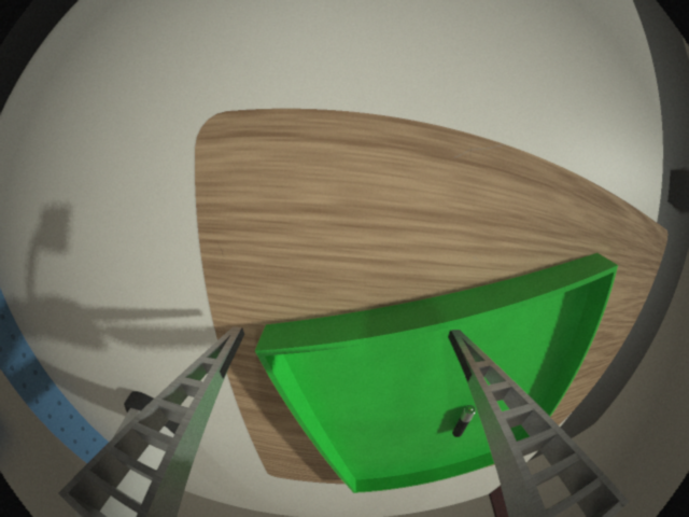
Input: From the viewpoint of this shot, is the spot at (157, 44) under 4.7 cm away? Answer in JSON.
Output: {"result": false}
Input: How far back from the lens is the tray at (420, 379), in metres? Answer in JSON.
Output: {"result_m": 0.153}
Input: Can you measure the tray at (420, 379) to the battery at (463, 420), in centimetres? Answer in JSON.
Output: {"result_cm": 7.5}
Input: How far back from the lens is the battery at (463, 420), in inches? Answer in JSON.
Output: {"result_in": 6.6}
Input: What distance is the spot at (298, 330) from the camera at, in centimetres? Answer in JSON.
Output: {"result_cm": 12.8}
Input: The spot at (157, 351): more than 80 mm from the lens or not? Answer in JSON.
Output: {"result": true}
